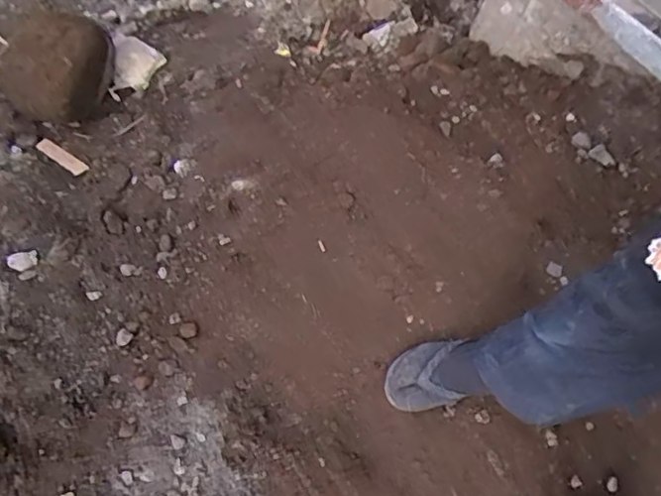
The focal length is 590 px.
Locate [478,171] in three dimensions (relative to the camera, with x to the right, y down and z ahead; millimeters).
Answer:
(295, -153, 1174)

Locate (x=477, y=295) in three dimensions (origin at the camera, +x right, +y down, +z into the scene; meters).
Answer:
(0.253, 0.081, 1.014)

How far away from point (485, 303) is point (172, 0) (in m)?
1.039

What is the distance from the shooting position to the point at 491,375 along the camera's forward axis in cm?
84.4

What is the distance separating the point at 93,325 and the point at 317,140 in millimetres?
559

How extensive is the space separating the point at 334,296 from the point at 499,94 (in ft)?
2.063

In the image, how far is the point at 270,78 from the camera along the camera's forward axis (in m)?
1.314

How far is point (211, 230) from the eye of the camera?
3.540 ft

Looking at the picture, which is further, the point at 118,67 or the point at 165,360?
the point at 118,67

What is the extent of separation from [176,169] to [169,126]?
0.369 feet

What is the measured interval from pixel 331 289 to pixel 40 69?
68.2cm

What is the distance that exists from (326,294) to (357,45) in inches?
27.88

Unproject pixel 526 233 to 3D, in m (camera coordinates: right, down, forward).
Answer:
(0.369, -0.027, 1.105)

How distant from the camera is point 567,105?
1.288 meters

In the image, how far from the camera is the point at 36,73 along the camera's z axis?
1.099 meters

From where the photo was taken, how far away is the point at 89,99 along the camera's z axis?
119.1cm

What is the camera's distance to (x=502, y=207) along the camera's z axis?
1134 mm

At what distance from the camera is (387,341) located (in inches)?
38.04

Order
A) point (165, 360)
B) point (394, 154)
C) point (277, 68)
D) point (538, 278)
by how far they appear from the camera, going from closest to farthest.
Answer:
point (165, 360) < point (538, 278) < point (394, 154) < point (277, 68)

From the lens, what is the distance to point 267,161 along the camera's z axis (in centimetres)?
115.9

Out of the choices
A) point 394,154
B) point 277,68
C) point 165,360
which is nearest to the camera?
point 165,360

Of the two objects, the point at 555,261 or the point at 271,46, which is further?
the point at 271,46

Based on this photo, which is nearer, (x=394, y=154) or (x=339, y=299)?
(x=339, y=299)
